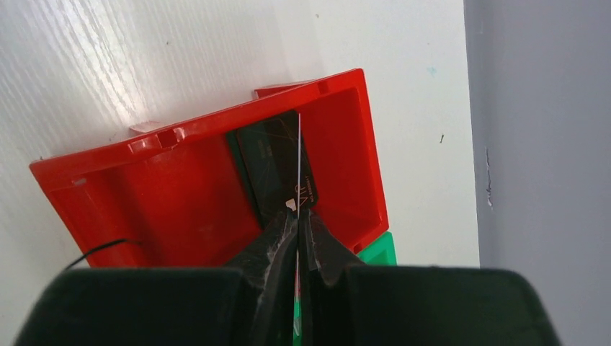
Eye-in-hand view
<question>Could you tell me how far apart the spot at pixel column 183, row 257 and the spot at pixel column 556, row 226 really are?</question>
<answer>about 47.8cm</answer>
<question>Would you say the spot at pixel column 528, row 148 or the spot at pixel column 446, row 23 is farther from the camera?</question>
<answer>the spot at pixel column 528, row 148</answer>
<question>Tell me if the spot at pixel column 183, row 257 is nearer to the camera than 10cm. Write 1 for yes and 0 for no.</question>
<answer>0</answer>
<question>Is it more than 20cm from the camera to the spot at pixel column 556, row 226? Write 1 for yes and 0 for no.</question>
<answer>1</answer>
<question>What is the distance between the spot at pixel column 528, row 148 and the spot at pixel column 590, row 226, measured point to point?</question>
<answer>about 11.9cm</answer>
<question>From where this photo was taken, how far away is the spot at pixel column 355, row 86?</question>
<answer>about 19.0cm</answer>
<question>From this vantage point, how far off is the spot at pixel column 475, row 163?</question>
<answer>about 45.0cm</answer>
